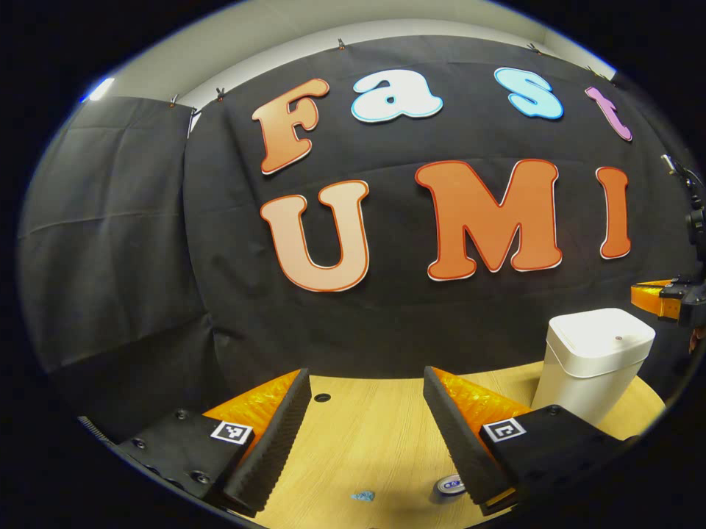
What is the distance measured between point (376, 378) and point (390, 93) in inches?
36.11

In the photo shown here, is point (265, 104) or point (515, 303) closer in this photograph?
point (515, 303)

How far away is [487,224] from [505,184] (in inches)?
4.64

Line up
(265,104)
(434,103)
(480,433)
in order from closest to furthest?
(480,433), (434,103), (265,104)

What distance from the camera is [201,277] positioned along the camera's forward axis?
628 mm

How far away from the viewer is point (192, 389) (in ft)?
1.573

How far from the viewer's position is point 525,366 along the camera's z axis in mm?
484

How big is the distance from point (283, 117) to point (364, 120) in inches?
10.98

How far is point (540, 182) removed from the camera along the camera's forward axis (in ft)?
1.239

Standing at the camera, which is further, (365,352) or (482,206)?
(365,352)

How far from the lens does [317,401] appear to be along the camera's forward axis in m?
0.525

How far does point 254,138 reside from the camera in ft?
2.054

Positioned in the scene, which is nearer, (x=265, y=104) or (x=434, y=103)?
(x=434, y=103)

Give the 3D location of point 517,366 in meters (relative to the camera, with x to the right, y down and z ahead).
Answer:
(0.468, 0.330, 0.493)

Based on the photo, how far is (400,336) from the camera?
0.567 metres

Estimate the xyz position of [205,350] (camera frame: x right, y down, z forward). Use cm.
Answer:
(-45.5, 29.3, 57.2)

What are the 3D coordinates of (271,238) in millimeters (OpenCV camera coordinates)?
(-244, -89, 665)

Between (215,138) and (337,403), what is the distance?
1071 millimetres

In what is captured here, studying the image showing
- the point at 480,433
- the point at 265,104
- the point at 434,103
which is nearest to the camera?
the point at 480,433

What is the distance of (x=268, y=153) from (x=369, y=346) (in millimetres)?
708

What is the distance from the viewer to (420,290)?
1.750 feet

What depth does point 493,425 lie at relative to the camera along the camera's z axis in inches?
2.45

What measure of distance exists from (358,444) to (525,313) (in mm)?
528
